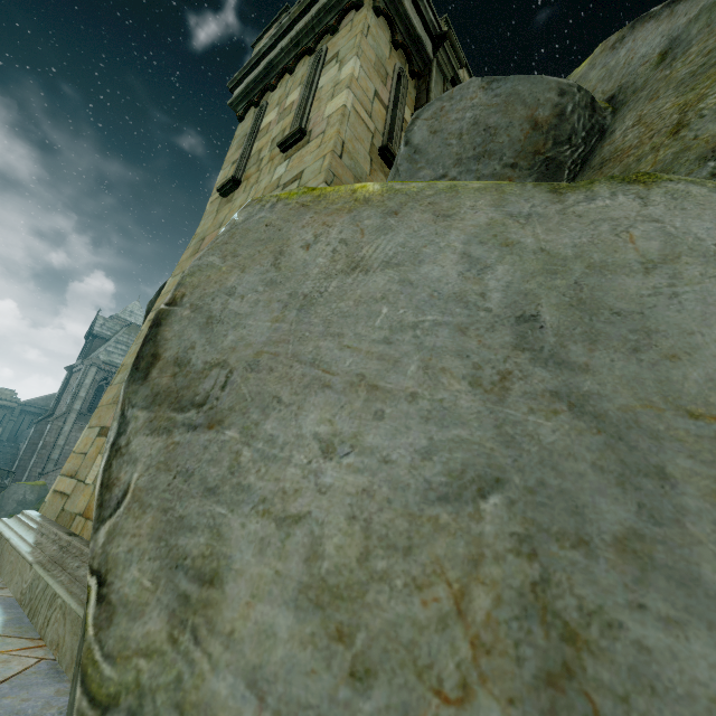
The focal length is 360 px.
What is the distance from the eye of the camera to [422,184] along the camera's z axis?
60.2 inches

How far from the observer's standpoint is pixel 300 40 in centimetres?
650

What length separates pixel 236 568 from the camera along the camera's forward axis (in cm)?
83

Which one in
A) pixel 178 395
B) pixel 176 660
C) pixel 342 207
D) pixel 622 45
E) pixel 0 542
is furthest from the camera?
pixel 0 542

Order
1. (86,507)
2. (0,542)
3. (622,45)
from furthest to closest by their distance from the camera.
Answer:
(0,542) → (86,507) → (622,45)

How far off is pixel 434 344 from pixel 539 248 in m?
0.51

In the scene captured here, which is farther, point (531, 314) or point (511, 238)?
point (511, 238)

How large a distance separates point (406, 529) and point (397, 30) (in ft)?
25.9

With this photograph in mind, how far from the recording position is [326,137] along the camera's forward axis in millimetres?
4496

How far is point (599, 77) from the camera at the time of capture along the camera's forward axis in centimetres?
289

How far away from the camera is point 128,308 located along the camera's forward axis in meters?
61.9

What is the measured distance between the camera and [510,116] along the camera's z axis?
248cm

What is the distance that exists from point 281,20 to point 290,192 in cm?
859

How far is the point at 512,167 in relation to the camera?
243cm

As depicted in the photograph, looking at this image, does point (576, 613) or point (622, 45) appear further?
point (622, 45)

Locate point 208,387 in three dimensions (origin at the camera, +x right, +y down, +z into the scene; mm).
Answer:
(-487, 97, 1167)

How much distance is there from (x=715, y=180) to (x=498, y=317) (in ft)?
3.40

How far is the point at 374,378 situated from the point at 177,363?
73 cm

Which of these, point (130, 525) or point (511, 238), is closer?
point (130, 525)

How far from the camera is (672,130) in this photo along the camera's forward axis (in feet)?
5.61

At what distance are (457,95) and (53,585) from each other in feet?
15.4

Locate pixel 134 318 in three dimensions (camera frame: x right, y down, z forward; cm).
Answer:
(-3875, -690, 6216)

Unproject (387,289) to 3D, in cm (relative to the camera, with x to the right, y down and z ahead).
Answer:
(10, -23, 121)
